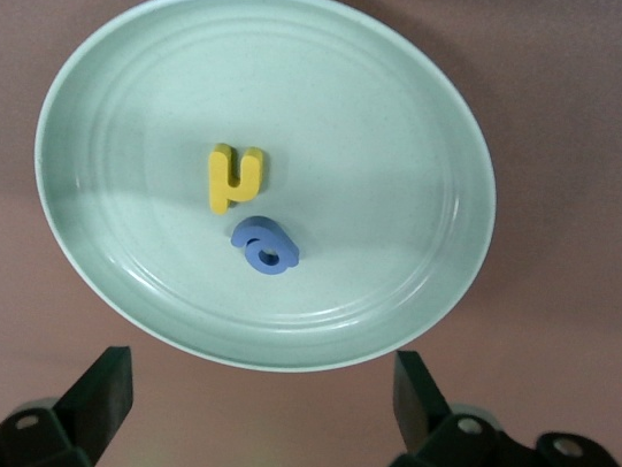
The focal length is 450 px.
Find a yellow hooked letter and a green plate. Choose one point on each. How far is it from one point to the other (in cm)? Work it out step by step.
Yellow hooked letter: pixel (232, 178), depth: about 20.5 cm
Green plate: pixel (382, 94), depth: about 17.8 cm
Offset across the image: about 7.1 cm
Depth offset = 20.5 - 17.8 = 2.7 cm
Distance = sqrt(offset across the image^2 + depth offset^2) = sqrt(7.1^2 + 2.7^2) = 7.6 cm
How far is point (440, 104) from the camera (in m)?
0.165
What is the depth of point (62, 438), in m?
0.098
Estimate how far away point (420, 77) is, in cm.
16.0
